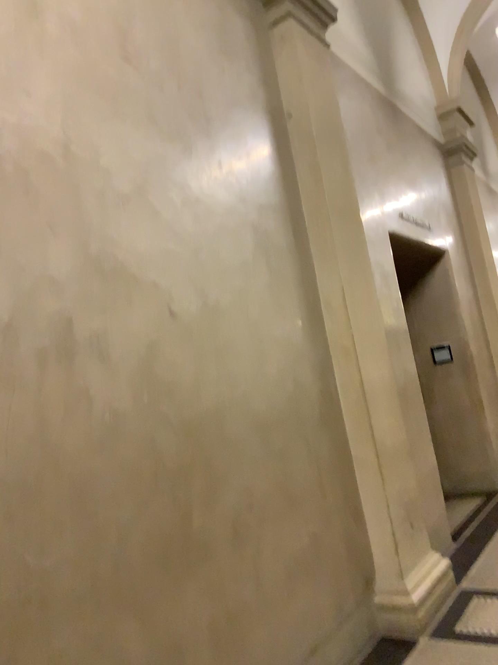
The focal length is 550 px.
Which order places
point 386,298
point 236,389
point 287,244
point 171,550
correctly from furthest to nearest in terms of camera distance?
point 386,298, point 287,244, point 236,389, point 171,550

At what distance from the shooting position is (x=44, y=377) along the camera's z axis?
6.05 ft

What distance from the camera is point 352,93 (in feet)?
16.2

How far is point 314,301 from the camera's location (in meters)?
3.50

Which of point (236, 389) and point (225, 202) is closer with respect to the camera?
point (236, 389)

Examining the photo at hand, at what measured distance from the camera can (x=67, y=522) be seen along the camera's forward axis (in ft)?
5.94

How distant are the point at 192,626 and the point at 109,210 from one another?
167 centimetres

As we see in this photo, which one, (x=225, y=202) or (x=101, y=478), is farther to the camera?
(x=225, y=202)

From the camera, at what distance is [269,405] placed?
2896 millimetres

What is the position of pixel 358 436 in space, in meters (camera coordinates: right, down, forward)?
(0.68, 0.68, 3.39)

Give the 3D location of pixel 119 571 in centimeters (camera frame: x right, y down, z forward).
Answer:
(-45, 86, 192)

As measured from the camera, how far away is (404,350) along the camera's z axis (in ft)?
14.2

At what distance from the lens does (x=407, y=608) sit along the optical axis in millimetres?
3223

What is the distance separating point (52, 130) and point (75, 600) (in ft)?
5.43

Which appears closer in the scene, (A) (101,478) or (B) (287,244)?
(A) (101,478)

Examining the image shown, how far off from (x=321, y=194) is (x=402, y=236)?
5.33 feet

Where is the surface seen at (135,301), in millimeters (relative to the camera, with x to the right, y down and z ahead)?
(-462, -98, 2252)

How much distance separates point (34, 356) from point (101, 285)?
0.42m

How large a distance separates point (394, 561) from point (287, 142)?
8.91ft

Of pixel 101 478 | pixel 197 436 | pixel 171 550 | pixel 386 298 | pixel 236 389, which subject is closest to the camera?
pixel 101 478

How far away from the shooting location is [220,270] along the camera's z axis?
2.78 metres

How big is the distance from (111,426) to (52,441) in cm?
25

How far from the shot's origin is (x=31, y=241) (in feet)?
6.23
